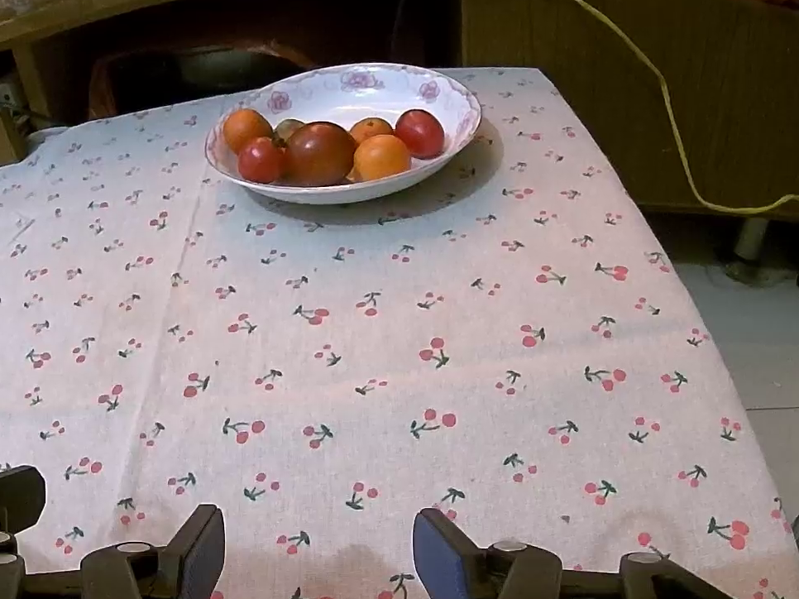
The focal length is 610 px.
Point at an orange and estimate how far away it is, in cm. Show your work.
Pixel: (382, 156)
Edges: (353, 162), (408, 149)
Size in pixels = sqrt((408 - 353)**2 + (162 - 149)**2) = 57 px
Real size ~ 3.4 cm
Distance from the camera = focal length * real size / size in pixels = 610 * 3.4 / 57 = 36.4 cm
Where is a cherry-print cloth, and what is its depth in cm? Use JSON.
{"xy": [488, 343], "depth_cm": 27.4}
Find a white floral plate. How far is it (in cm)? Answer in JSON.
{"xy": [378, 89], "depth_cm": 43.3}
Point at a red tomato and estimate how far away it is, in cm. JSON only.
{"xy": [419, 131], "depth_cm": 36.2}
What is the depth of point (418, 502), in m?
0.23
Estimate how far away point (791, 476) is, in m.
0.48
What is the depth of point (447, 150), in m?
0.37
